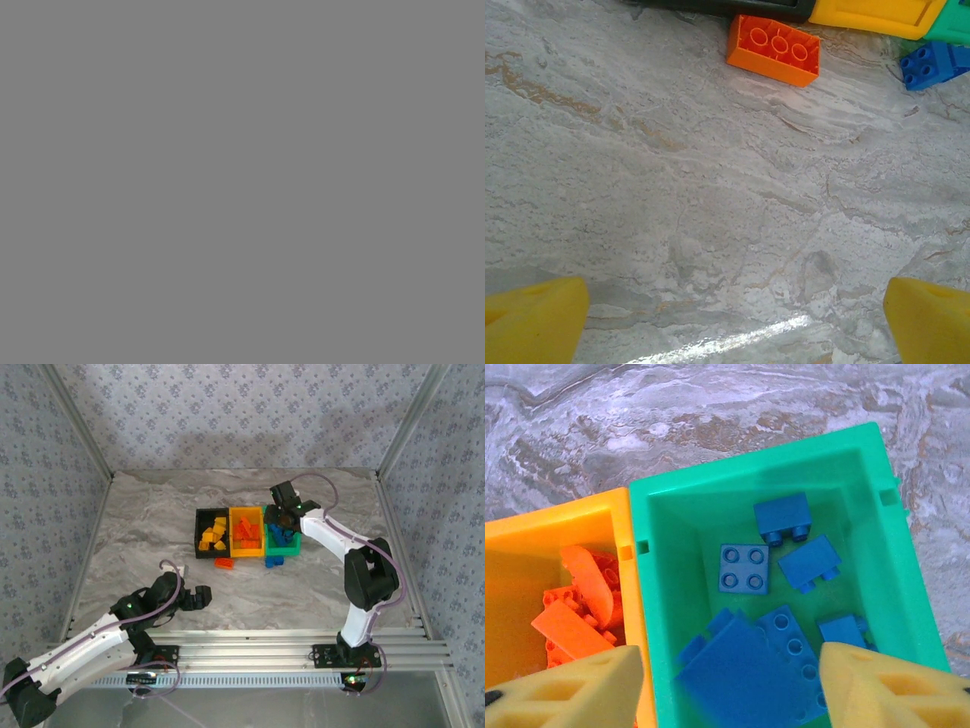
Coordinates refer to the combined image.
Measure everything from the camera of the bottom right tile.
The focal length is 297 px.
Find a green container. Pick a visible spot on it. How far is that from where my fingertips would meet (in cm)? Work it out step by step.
Where the fingertips would meet: at (731, 658), depth: about 9.3 cm
Green container: at (682, 530), depth: about 18.1 cm
Ahead = object depth - fingertip depth = 18.1 - 9.3 = 8.8 cm
Right of the fingertips: about -2.9 cm
Down from the fingertips: about -4.5 cm
Straight-line distance = sqrt(ahead^2 + right^2 + down^2) = sqrt(8.8^2 + (-2.9)^2 + (-4.5)^2) = 10.3 cm
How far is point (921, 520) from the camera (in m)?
0.19
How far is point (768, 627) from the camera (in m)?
0.18
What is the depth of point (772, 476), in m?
0.14
